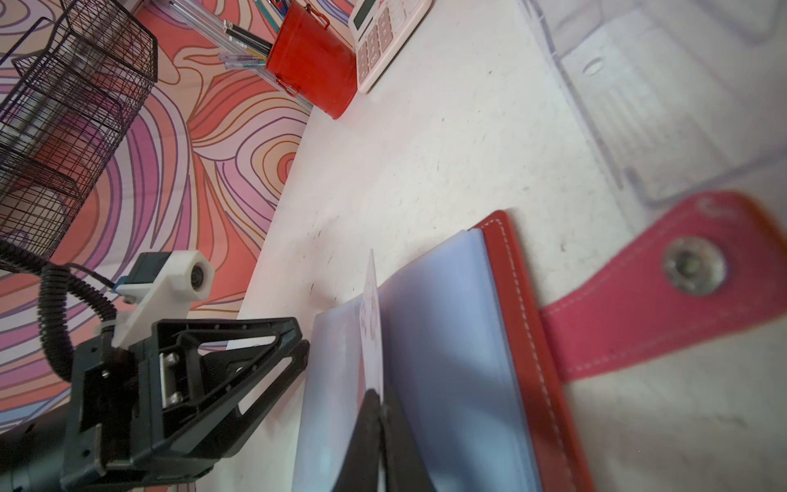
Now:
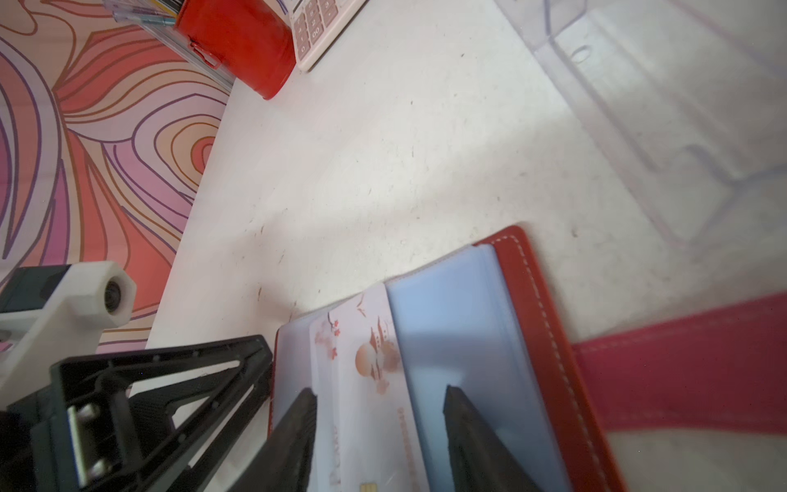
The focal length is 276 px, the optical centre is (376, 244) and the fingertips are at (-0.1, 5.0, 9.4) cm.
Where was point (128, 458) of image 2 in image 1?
[193, 395]
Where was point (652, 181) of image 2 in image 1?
[633, 194]
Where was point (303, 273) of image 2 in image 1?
[344, 272]
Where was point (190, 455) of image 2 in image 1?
[236, 402]
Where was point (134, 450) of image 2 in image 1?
[199, 391]
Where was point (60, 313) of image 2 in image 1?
[163, 286]
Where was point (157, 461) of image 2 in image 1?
[210, 401]
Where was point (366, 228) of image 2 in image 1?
[394, 236]
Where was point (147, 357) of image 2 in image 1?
[211, 325]
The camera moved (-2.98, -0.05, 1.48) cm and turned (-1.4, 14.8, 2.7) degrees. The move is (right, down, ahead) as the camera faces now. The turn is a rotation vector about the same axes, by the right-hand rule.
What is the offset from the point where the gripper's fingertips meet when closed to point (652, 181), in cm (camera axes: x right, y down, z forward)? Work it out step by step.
Same point in image 1: (633, 194)
Lens distortion: small
Corrected for the turn = (633, 194) rotated by (1.4, -14.8, -2.7) degrees = (522, 187)
Disparity in x = 522 − 652 = -130 px
Pixels from centre = 522 − 376 = 146 px
Depth = (focal length × move right − pixels from centre × move ahead) ÷ disparity = (276 × (-2.98) − 146 × 1.48) ÷ (-130) = (-822.48 − 216.08) ÷ (-130) = -1038.56 ÷ (-130) = 8.0 cm
Right of the camera = (x − centre x) × depth ÷ focal length = (652 − 376) × 8.0 ÷ 276 = 8.0 cm
Down from the camera = (y − centre y) × depth ÷ focal length = (181 − 244) × 8.0 ÷ 276 = -1.8 cm
From the fingertips = (right, down, depth) − fingertips = (8.0, -1.8, 8.0) − (-0.1, 5.0, 9.4) = (8.1, -6.8, -1.4) cm
Between the fingers? no
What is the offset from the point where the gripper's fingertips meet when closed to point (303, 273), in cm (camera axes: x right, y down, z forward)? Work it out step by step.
Same point in image 1: (344, 272)
Lens distortion: small
Corrected for the turn = (344, 272) rotated by (1.4, -14.8, -2.7) degrees = (269, 270)
Disparity in x = 269 − 303 = -34 px
Pixels from centre = 269 − 376 = -107 px
Depth = (focal length × move right − pixels from centre × move ahead) ÷ disparity = (276 × (-2.98) − (-107) × 1.48) ÷ (-34) = (-822.48 − (-158.36)) ÷ (-34) = -664.12 ÷ (-34) = 19.5 cm
Right of the camera ≈ -5.2 cm
Down from the camera ≈ 1.9 cm
From the fingertips = (right, down, depth) − fingertips = (-5.2, 1.9, 19.5) − (-0.1, 5.0, 9.4) = (-5.1, -3.1, 10.1) cm
Between the fingers? no
